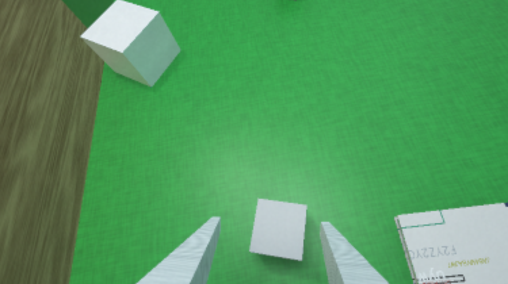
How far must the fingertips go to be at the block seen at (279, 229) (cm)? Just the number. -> 5.1
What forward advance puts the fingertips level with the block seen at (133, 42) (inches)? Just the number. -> 5.8
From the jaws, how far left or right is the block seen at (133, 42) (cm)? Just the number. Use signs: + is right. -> -14.1
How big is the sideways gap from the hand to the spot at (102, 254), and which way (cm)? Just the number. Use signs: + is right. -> -14.8
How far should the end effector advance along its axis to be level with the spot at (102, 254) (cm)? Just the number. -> 6.9
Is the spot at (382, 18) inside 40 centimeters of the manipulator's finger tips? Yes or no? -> yes
